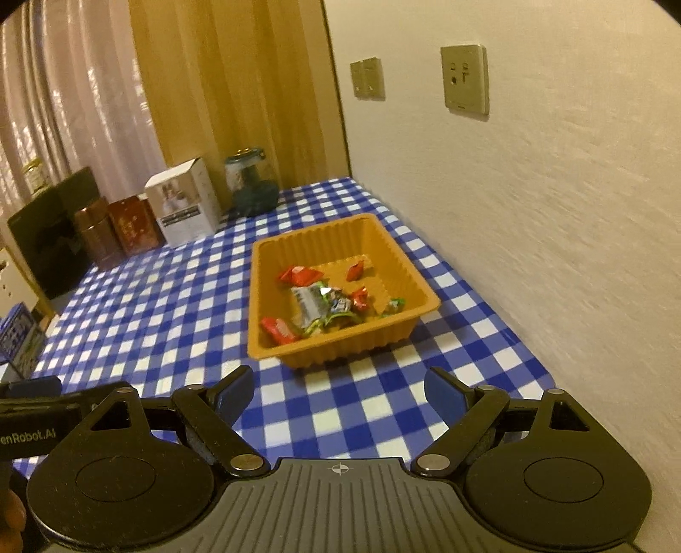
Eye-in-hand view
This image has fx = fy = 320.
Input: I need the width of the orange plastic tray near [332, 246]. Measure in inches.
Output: Looks like 8.5 inches.
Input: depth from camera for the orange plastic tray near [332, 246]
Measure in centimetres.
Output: Around 54.7 centimetres.
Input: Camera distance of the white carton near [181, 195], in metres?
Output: Somewhere near 0.670 metres.
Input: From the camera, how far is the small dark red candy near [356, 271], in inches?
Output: Around 19.6 inches.
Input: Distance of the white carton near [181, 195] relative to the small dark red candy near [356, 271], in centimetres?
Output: Roughly 48.1 centimetres in a straight line.
